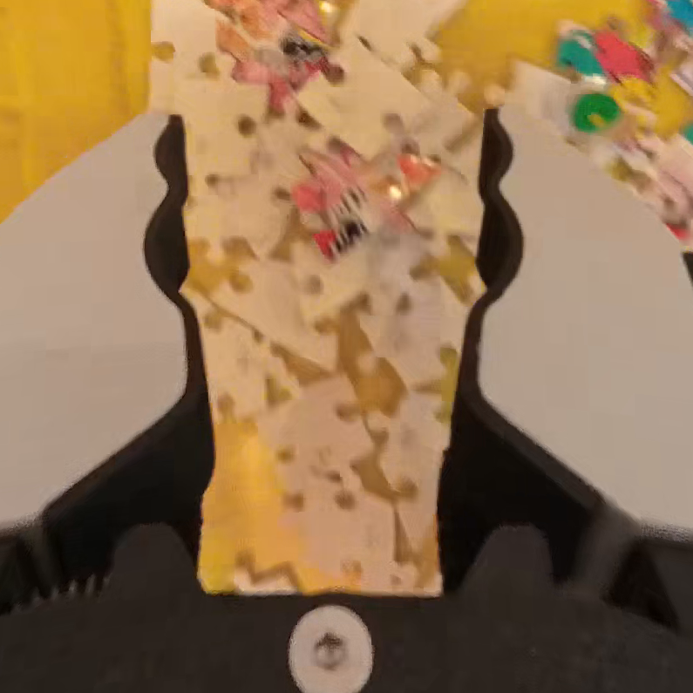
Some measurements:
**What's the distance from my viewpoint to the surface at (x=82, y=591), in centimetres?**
7.6

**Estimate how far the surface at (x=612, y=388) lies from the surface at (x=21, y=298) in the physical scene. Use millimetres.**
67

